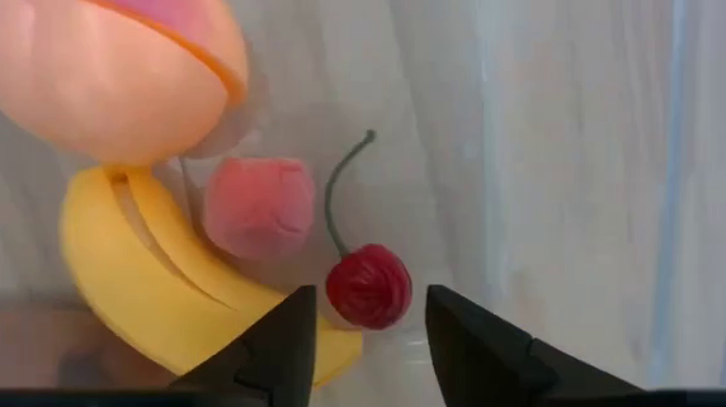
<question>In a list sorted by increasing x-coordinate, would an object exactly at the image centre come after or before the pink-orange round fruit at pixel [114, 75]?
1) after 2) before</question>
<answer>1) after</answer>
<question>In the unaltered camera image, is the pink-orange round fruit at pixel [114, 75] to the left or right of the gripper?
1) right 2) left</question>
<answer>2) left</answer>
